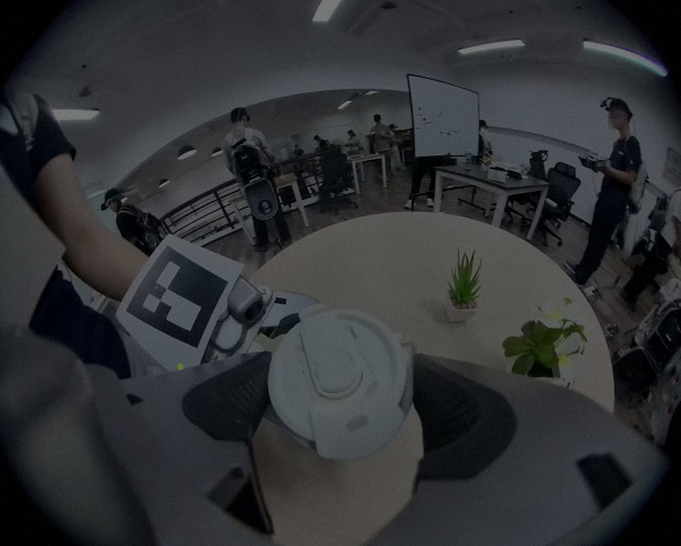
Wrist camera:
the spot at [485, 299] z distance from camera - 291 mm
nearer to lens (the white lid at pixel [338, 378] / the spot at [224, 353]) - the white lid at pixel [338, 378]
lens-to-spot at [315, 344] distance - 84 mm
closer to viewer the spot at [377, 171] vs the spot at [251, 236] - the spot at [251, 236]
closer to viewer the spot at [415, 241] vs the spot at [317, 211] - the spot at [415, 241]
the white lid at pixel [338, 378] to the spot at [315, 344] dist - 21 mm
